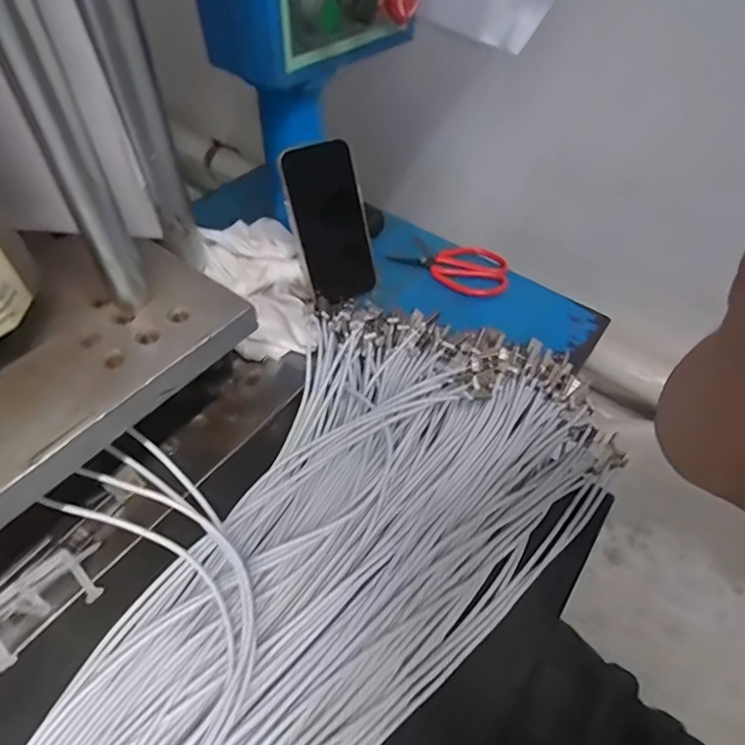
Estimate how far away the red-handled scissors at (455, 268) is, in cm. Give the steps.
Edges: (386, 258), (508, 265)
Actual size across the view ~ 13.4 cm
Apparent size = sqrt((508 - 386)**2 + (265 - 258)**2) = 122 px
Focal length ~ 500 px
Distance = focal length * actual size / apparent size = 500 * 13.4 / 122 = 54.9 cm
